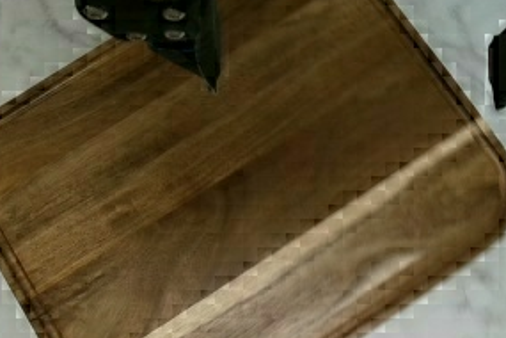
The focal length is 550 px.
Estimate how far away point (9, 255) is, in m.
0.433
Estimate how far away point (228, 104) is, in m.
0.455
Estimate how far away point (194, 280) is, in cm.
43.1
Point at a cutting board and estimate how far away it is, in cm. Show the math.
Position in the image: (219, 226)
Edge pixels: (28, 318), (440, 64)
Apparent size = √((440 - 28)² + (318 - 64)²) = 484 px
Real size ≈ 39.2 cm
Distance from the camera = focal length × real size / apparent size = 550 × 39.2 / 484 = 44.5 cm
